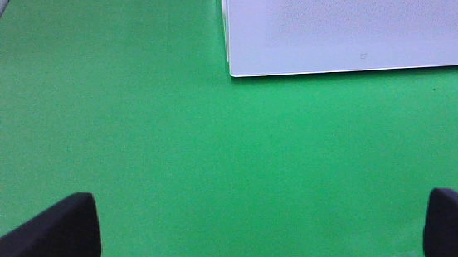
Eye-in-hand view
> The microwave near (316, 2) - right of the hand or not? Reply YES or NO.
YES.
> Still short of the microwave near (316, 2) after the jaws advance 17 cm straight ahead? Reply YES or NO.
YES.
